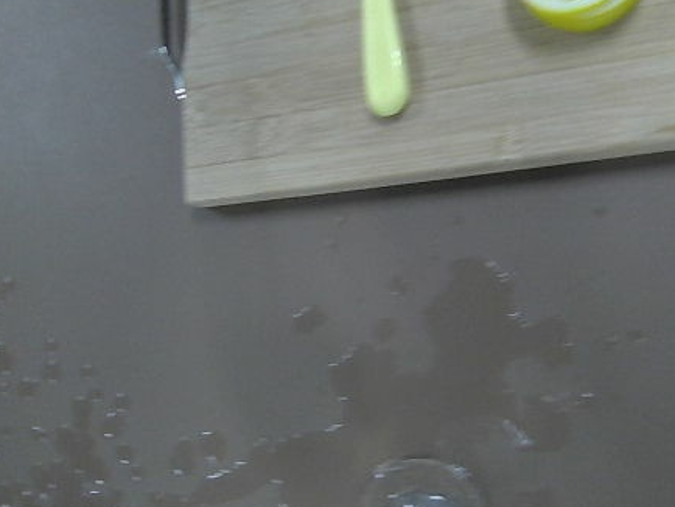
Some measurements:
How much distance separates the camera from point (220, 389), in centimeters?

42.0

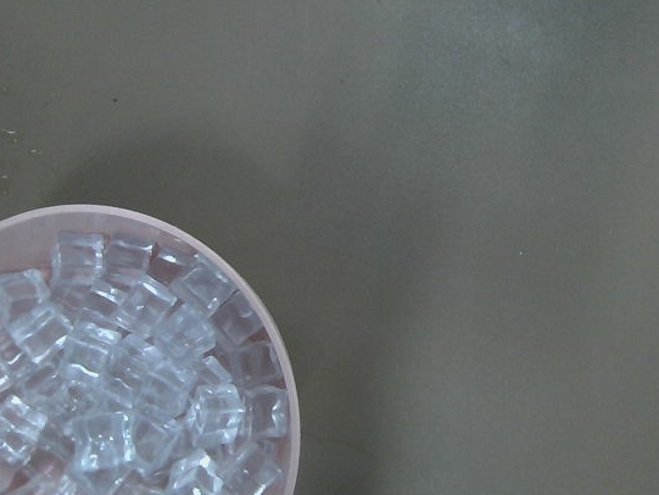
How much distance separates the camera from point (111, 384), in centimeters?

28.6

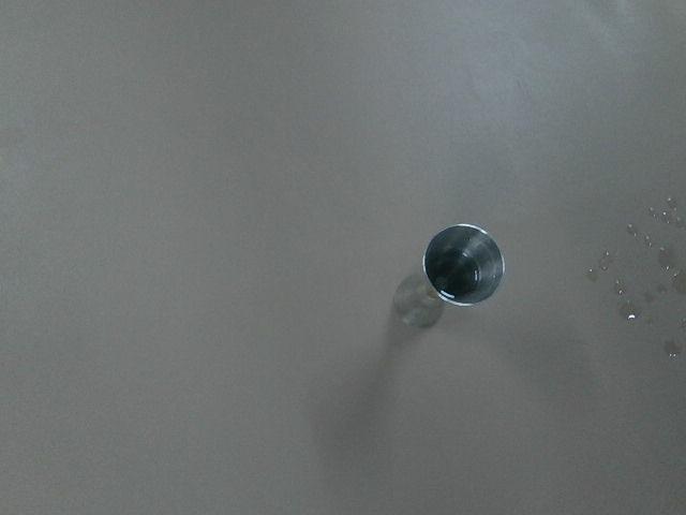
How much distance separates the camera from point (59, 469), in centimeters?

34.9

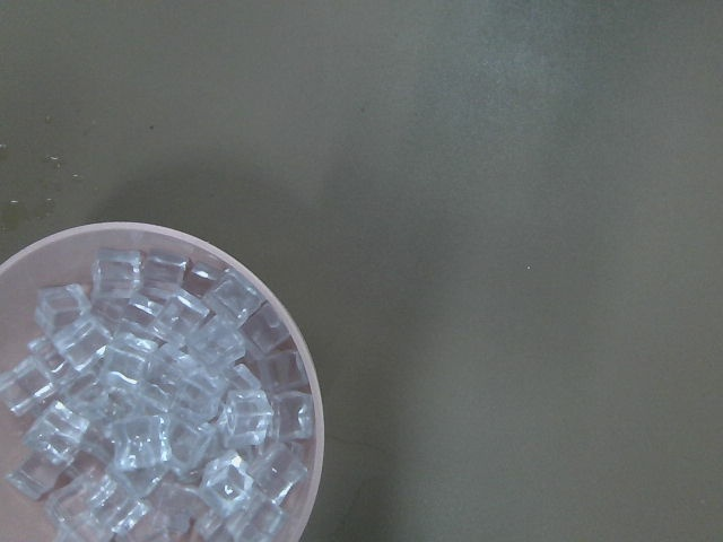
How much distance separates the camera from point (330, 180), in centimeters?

34.2

